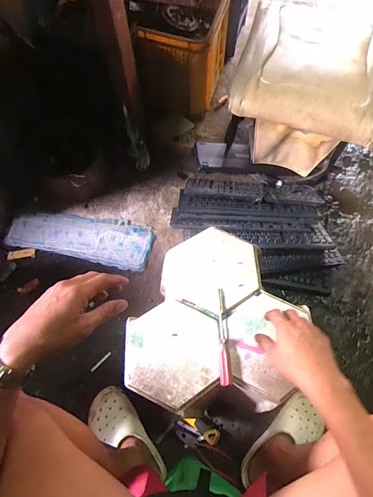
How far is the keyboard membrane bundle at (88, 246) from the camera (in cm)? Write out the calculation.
Edges: (10, 227), (150, 251)
Actual span ≈ 44.0 cm
Span in pixels = √((150 − 10)² + (251 − 227)²) = 142 px
Focal length ≈ 300 px
Depth = focal length × actual span ÷ span in pixels = 300 × 44.0 ÷ 142 = 93.0 cm
